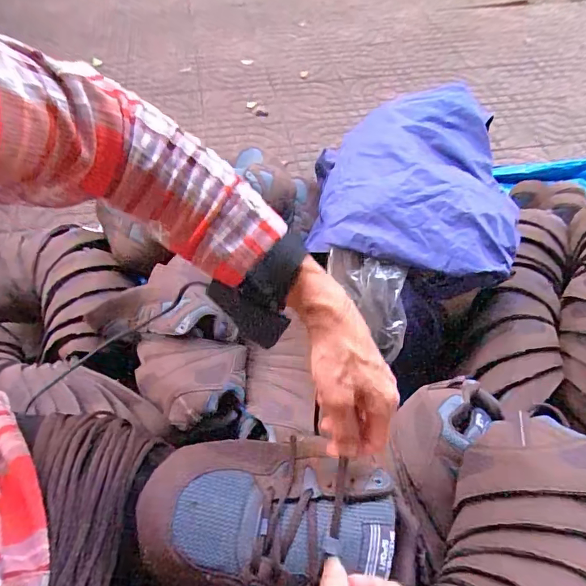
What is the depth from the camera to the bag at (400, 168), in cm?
71.7
